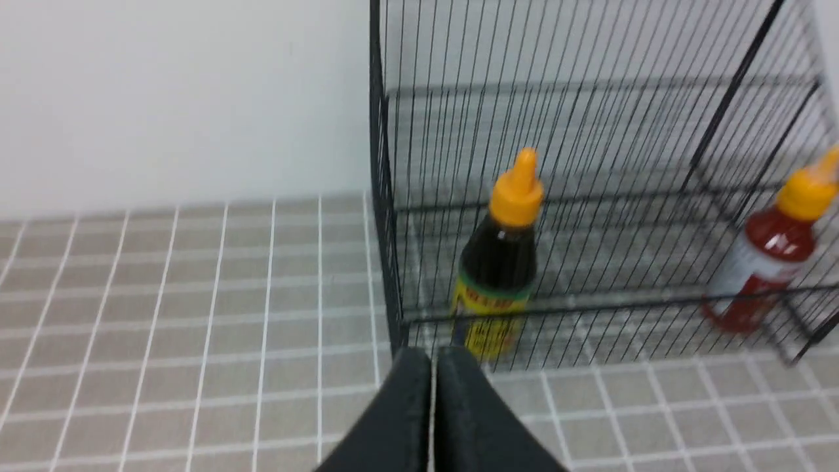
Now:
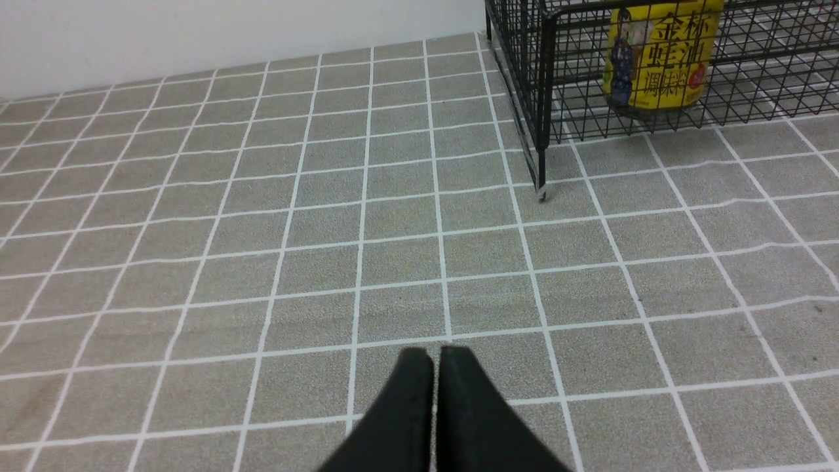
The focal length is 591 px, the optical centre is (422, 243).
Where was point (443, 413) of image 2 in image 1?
on the gripper
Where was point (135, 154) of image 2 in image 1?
[53, 322]
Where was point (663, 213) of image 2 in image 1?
hidden
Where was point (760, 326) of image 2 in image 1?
out of view
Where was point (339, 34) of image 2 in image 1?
[245, 191]
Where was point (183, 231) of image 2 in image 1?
[103, 423]
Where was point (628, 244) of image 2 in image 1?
hidden
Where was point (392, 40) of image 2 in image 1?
[291, 196]
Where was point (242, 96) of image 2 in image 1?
[153, 252]
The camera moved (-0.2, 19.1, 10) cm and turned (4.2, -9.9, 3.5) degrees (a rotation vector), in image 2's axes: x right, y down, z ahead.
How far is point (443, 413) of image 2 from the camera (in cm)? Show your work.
In image 1: it moves with the camera, so can't triangulate
Estimated depth ~ 10.0 cm
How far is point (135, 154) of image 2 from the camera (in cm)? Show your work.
In image 1: (53, 322)
Lens distortion: small
Without the rotation = (53, 322) rotated by (-4.2, 9.9, -3.5) degrees = (185, 376)
Disparity in y = 376 - 154 = 222 px
Pixels from centre = 376 - 243 = 133 px
Depth = (focal length * move down - pixels from centre * move ahead) / disparity = (591 * 19.1 - 133 * 10) / 222 = (11288.1 - 1330) / 222 = 9958.1 / 222 = 44.9 cm
